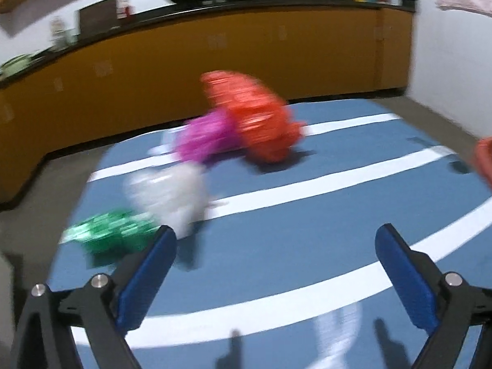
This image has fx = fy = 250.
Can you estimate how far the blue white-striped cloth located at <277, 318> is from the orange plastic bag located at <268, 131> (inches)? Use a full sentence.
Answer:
Measured point to point, the orange plastic bag located at <268, 131> and the blue white-striped cloth located at <277, 318> are 8 in apart.
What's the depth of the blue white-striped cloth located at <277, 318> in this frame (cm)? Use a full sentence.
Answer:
The distance from the camera to the blue white-striped cloth located at <277, 318> is 16 cm.
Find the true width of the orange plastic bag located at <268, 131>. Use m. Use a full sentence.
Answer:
From the image, the width of the orange plastic bag located at <268, 131> is estimated at 0.06 m.
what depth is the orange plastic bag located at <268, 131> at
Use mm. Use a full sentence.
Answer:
Measured from the camera, the orange plastic bag located at <268, 131> is 293 mm away.
